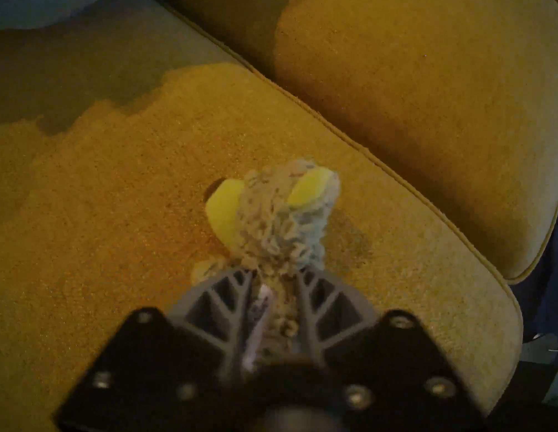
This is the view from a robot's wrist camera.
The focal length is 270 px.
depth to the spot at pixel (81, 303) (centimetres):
13.8
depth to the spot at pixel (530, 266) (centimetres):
21.0
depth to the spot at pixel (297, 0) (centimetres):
22.5
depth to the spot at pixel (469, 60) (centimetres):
20.7
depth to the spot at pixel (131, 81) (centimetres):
18.8
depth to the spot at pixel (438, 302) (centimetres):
15.2
